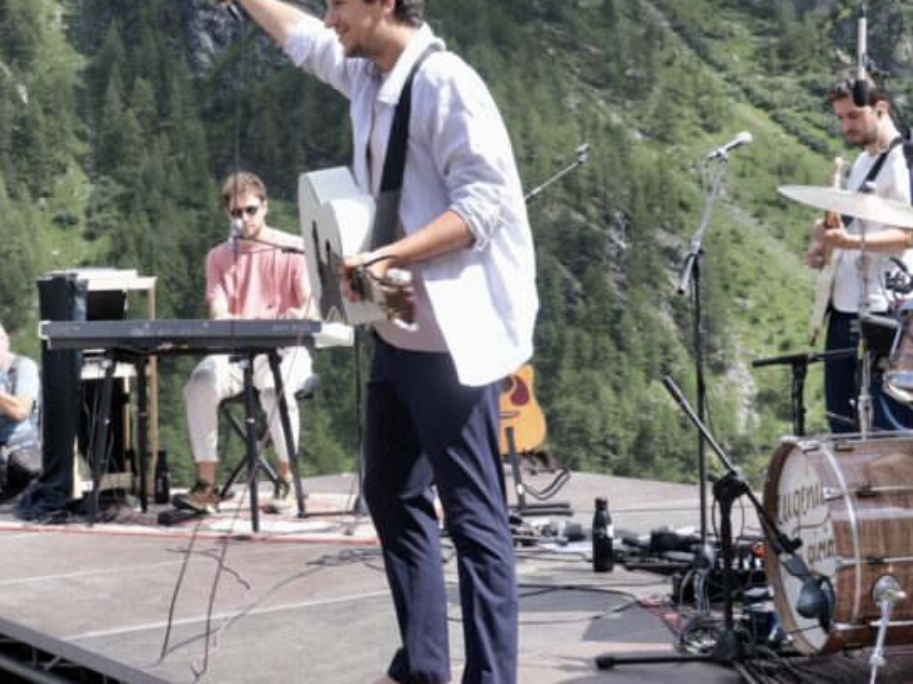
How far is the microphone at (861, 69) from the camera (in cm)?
502.3
